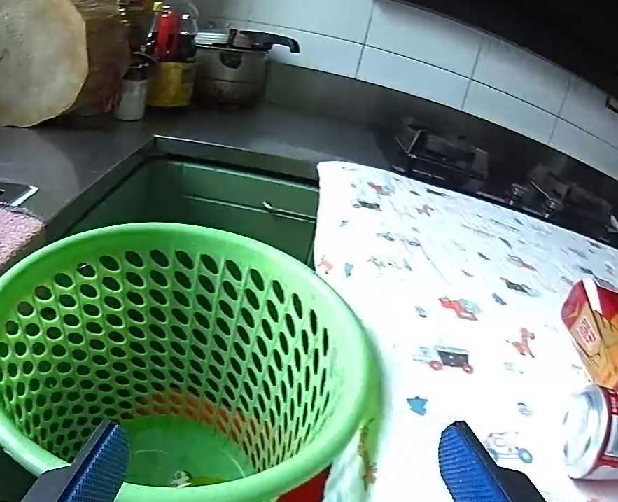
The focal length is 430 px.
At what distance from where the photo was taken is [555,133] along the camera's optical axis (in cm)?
121.8

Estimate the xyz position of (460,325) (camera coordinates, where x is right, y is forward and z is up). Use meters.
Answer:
(0.137, 0.368, -0.064)

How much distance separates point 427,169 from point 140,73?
0.63 m

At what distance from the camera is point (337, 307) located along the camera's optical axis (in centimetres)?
32.6

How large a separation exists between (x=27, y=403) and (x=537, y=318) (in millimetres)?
492

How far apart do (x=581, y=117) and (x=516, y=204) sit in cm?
61.9

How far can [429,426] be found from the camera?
254mm

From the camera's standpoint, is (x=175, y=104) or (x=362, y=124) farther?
(x=362, y=124)

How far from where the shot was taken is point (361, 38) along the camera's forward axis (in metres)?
1.12

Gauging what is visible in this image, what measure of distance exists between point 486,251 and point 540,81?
95.1cm

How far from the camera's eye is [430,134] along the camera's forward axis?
97.6 cm

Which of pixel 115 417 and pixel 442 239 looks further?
pixel 442 239

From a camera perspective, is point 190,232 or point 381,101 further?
point 381,101

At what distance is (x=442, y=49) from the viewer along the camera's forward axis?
1.12 metres

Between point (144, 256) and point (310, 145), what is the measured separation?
0.55 metres

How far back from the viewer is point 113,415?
408 millimetres

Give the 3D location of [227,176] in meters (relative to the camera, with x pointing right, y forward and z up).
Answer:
(-0.143, 0.757, 0.136)

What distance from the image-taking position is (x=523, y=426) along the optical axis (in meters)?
0.27

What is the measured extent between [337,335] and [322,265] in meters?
0.20

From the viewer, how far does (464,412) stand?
0.27 m

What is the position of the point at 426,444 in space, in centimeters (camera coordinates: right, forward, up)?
(7.4, 24.0, -11.7)

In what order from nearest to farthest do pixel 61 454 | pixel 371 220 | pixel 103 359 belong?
pixel 61 454 → pixel 103 359 → pixel 371 220

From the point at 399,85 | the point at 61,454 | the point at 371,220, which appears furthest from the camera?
the point at 399,85
